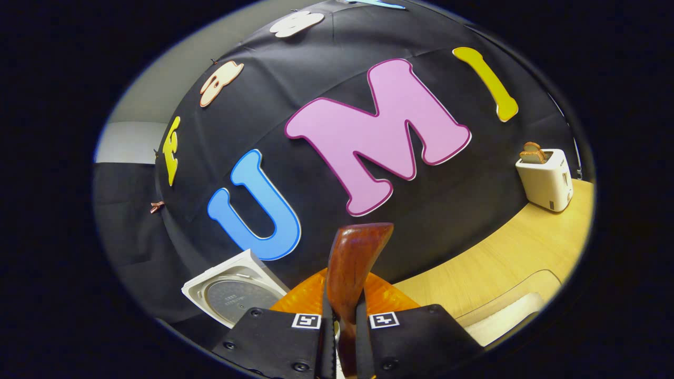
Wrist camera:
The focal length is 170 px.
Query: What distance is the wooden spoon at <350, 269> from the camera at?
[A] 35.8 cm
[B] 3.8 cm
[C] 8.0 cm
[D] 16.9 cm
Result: [C]
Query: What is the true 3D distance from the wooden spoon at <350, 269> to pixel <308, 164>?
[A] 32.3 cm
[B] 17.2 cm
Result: [A]
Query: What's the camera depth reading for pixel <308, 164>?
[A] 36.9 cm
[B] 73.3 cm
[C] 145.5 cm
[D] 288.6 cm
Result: [A]
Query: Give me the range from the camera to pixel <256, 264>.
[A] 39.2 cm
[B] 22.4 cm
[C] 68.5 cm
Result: [B]
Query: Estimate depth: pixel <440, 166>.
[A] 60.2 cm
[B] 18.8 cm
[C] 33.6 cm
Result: [C]
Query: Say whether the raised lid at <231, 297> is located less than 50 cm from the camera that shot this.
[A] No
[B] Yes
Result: [B]
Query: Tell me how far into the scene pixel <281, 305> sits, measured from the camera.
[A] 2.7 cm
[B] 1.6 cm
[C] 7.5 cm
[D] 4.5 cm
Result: [C]
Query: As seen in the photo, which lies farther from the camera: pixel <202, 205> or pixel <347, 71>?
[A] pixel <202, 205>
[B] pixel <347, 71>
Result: [A]
